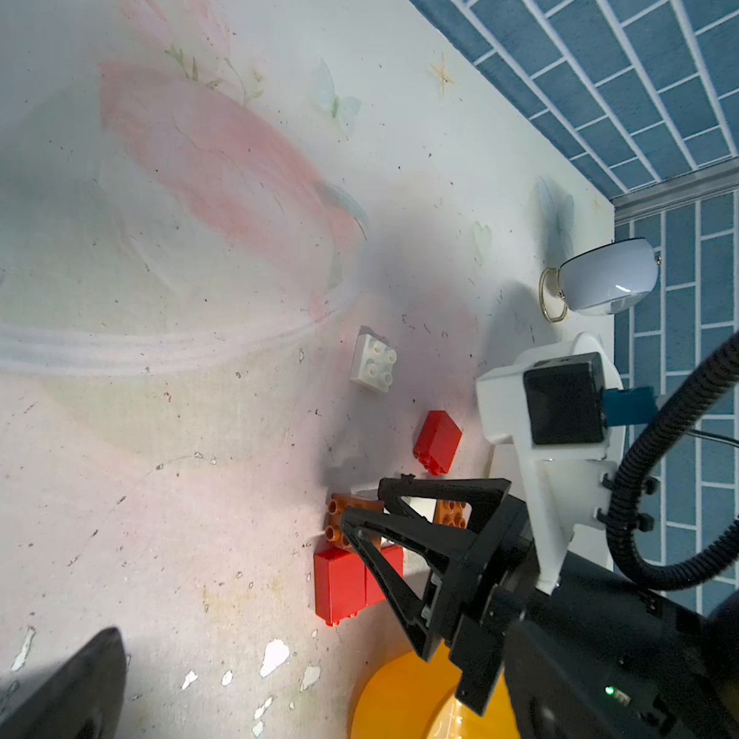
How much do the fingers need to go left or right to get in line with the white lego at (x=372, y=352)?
Estimate: 4.7 centimeters to the right.

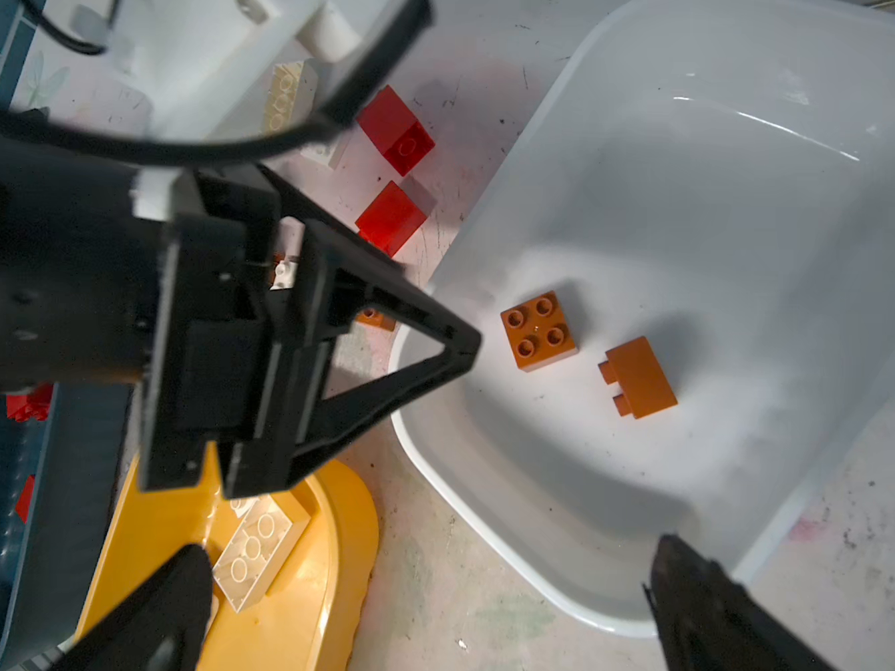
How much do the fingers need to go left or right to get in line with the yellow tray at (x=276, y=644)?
Estimate: 9.2 centimeters to the left.

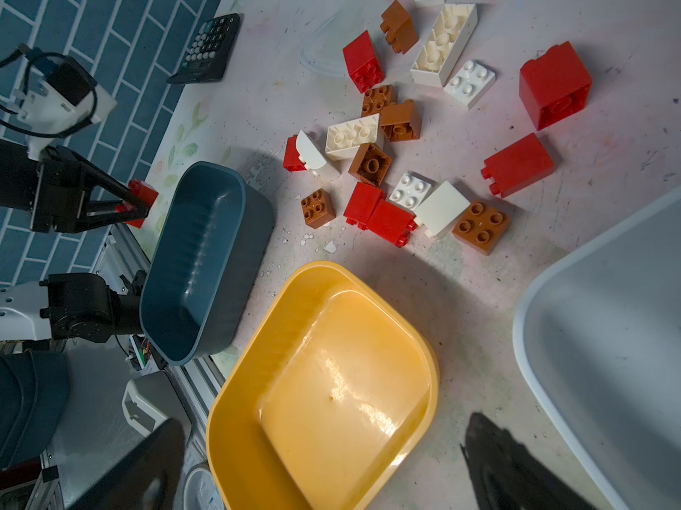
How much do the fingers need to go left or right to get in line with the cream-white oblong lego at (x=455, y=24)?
Estimate: 13.6 centimeters to the right.

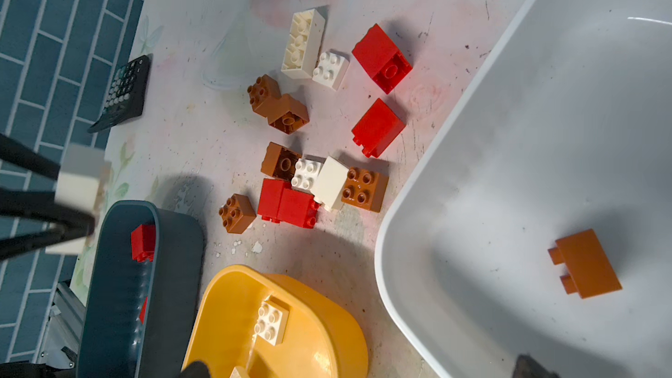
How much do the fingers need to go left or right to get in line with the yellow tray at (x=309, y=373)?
Estimate: 4.0 centimeters to the left.

